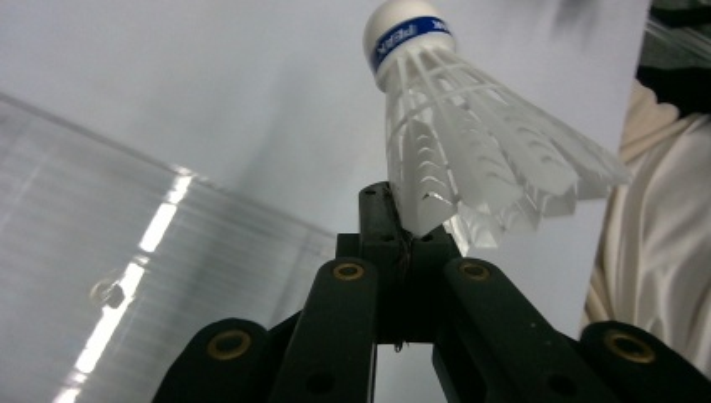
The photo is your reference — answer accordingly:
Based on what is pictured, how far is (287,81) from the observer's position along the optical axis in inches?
10.84

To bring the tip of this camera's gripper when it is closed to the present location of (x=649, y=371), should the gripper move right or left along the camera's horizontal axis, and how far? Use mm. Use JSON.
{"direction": "right", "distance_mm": 33}

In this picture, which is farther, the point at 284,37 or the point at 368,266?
the point at 284,37

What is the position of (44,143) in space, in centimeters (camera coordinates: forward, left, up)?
(23.6, 20.4, 3.8)

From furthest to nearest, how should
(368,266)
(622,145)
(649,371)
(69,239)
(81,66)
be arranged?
(622,145)
(81,66)
(69,239)
(368,266)
(649,371)

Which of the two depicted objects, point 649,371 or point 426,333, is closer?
point 649,371

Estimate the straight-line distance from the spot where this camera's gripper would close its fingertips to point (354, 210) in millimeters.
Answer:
150

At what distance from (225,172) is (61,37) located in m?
0.149

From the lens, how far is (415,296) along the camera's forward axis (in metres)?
0.084

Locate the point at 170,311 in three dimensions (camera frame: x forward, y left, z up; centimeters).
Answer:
(22.9, 11.7, -6.9)

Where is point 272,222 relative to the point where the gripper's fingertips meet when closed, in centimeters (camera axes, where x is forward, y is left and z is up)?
(13.8, 6.7, -0.7)

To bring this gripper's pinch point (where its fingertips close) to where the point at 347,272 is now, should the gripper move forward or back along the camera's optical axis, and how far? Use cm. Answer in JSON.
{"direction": "back", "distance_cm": 3.6}

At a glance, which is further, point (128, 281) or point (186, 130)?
point (186, 130)

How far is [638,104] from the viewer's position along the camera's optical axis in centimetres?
38.8

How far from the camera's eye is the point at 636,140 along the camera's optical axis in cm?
38.0

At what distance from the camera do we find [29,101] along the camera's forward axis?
0.240 metres

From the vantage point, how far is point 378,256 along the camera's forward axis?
0.084m

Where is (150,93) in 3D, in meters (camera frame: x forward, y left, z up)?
(0.255, 0.145, 0.077)

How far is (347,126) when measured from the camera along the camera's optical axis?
27.6cm

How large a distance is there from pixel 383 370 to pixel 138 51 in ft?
0.927

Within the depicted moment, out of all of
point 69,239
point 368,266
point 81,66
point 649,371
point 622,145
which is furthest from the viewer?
point 622,145

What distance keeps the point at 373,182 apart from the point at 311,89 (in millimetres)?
85

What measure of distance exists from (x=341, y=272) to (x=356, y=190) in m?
0.191

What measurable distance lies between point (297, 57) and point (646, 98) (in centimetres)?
38.0

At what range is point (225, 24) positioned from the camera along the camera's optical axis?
276 mm

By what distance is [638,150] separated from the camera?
375 millimetres

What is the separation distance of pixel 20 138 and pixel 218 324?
267 millimetres
